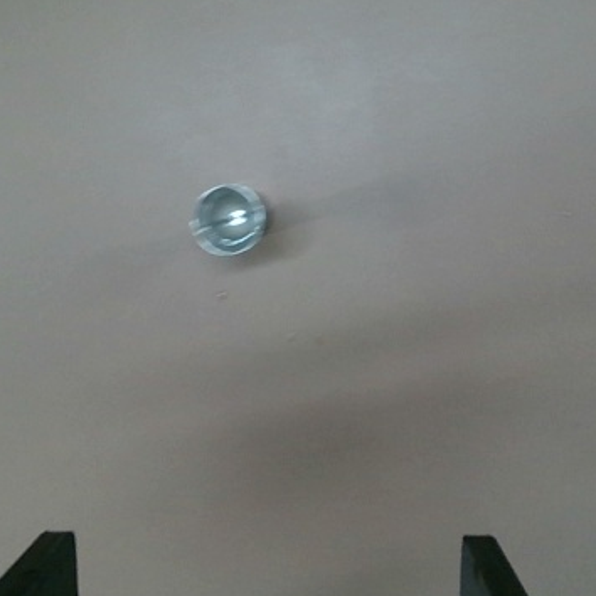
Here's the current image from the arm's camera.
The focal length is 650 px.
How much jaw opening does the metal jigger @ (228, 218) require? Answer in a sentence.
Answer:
That'd be about 64 mm.
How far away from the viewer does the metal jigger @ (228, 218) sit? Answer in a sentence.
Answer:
I'd say 533 mm.
